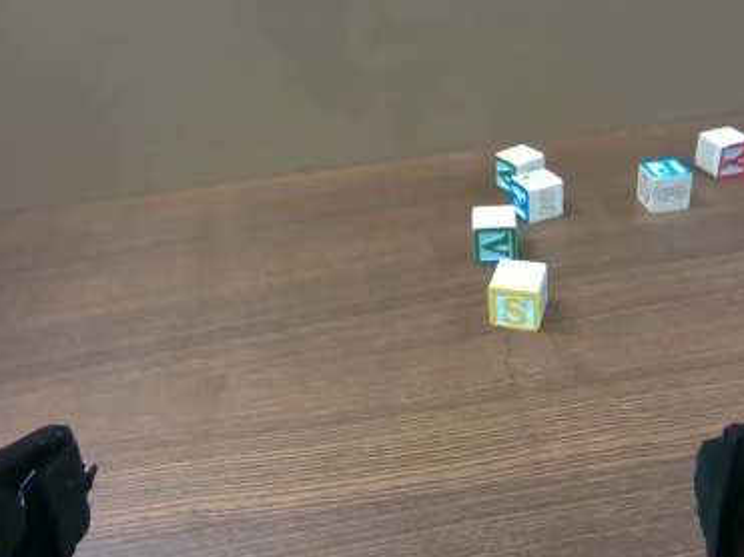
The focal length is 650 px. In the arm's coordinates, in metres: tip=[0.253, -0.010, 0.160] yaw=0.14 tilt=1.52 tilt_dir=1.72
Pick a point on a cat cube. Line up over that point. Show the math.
Cat cube: pixel (518, 281)
Where the gripper would land: below the image
Error right in the image ≈ 0.055 m
Error up in the image ≈ 0.254 m
Image right, in the arm's axes = (cos(yaw), sin(yaw)) = (cos(0.14), sin(0.14)) = (0.990, 0.140)
Image up, in the arm's axes = (-sin(yaw), cos(yaw)) = (-0.140, 0.990)
Move = error right × image right + error up × image up = 0.055 × (0.990, 0.140) + 0.254 × (-0.140, 0.990) = (0.019, 0.259) m
Goal = tip + move = (0.253, -0.010) + (0.019, 0.259) = (0.272, 0.249) m
Distance to move = √(0.019² + 0.259²) = 0.260 m
Lined up before the move (within 0.02 m)? 0.260 ≥ 0.02, so no
